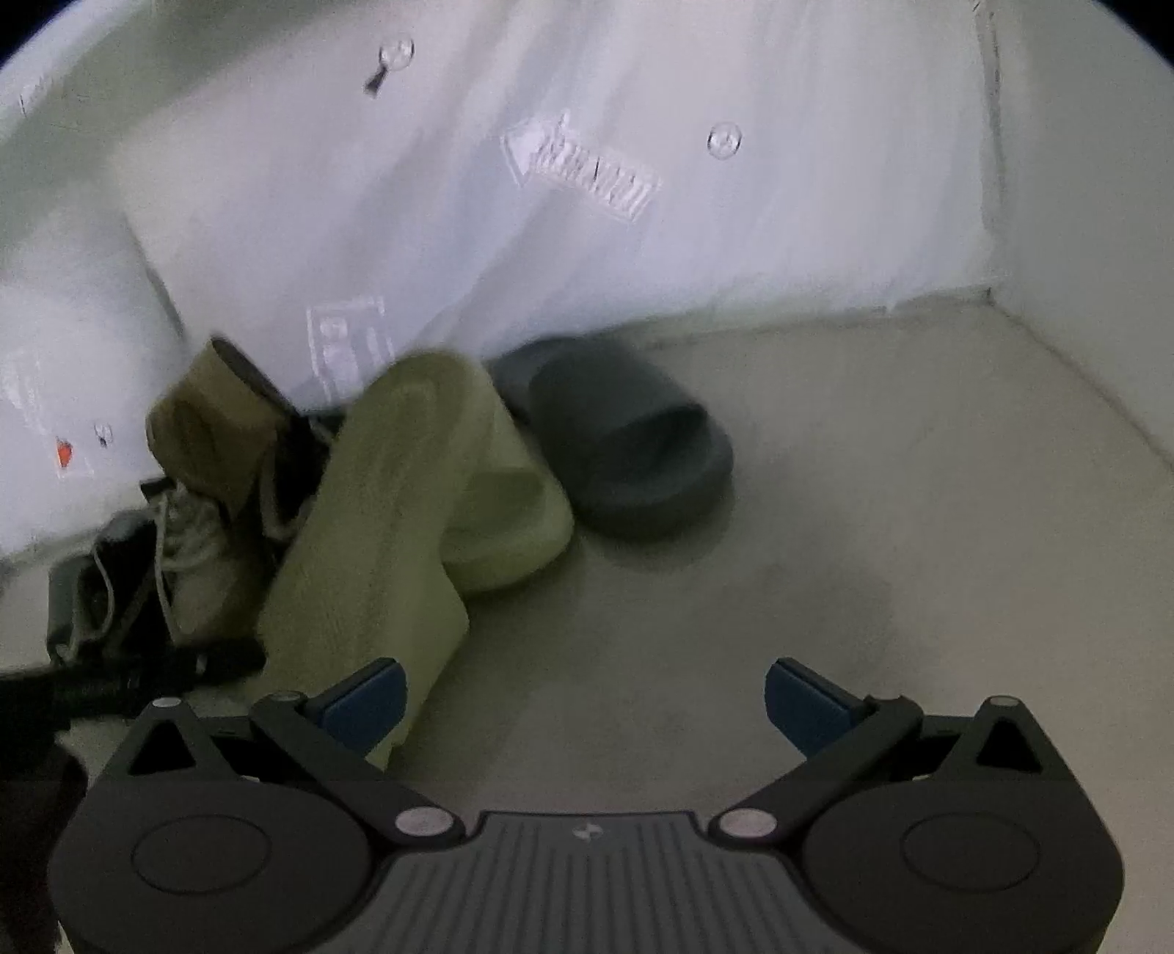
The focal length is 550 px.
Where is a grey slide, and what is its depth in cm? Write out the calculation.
Pixel: (637, 455)
Edges: (551, 468), (679, 386)
Size in the image = √((679 - 551)² + (468 - 386)²) = 152 px
Actual size ≈ 9.6 cm
Distance = focal length × actual size / size in the image = 550 × 9.6 / 152 = 34.7 cm
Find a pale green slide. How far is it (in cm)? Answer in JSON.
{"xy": [434, 508], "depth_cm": 25.7}
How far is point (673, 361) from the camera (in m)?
0.461
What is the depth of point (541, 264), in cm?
42.2
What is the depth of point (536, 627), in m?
0.299
